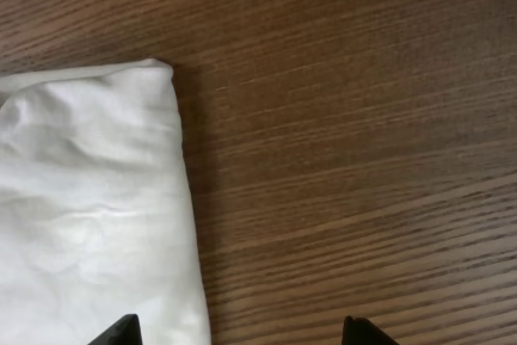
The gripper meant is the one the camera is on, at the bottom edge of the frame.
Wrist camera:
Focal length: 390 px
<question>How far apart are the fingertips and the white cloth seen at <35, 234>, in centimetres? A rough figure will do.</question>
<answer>Around 16 centimetres to the white cloth seen at <35, 234>.</answer>
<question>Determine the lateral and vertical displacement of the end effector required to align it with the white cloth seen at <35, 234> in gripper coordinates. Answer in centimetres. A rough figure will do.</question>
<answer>To line the gripper up with the white cloth seen at <35, 234> in its own frame, it should move 11 centimetres to the left and 3 centimetres down.</answer>
